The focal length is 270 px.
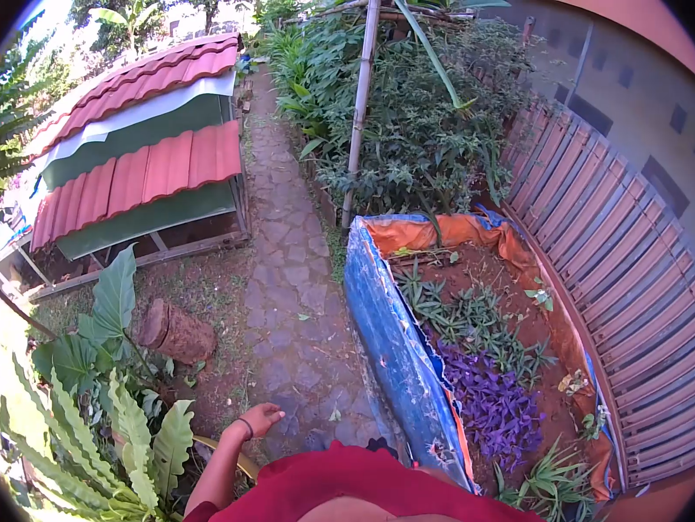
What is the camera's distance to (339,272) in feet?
6.614

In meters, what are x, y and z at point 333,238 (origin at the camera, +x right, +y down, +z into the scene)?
(-0.114, -0.183, 2.191)

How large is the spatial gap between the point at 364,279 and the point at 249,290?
899 mm

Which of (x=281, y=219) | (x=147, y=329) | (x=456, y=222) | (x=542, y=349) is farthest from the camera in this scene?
(x=281, y=219)

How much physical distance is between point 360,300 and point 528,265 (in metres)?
1.401

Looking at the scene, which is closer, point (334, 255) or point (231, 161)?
point (231, 161)

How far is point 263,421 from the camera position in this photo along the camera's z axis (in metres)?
0.481

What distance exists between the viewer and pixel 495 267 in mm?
1945

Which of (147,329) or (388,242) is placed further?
(388,242)

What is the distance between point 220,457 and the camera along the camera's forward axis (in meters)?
0.349

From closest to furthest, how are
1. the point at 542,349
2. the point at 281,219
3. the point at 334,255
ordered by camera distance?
the point at 542,349, the point at 334,255, the point at 281,219

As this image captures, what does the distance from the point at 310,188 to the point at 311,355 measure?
184.4 centimetres

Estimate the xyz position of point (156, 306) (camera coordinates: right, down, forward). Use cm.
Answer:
(-101.0, 23.3, 113.2)

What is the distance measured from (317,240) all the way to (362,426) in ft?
4.909

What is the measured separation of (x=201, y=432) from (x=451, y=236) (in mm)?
2168

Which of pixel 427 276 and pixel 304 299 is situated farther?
pixel 304 299

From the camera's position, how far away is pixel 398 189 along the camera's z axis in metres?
1.685

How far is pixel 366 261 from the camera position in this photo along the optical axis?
4.740 feet

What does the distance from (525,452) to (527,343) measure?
0.806 metres

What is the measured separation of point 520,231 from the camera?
5.923 feet

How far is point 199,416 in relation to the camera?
1.252 m

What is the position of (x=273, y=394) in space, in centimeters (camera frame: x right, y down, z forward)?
(-44.9, 80.2, 142.8)

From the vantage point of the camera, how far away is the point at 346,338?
170.7cm
